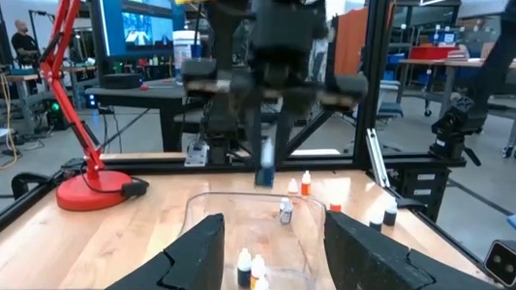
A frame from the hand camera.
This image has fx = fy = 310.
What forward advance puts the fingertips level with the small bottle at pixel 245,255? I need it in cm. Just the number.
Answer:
24.5
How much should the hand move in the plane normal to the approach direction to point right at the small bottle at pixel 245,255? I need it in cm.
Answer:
0.8 to the left / 19.2 down
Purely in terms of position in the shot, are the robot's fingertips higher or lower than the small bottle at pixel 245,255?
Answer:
higher
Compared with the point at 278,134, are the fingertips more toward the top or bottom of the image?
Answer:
bottom
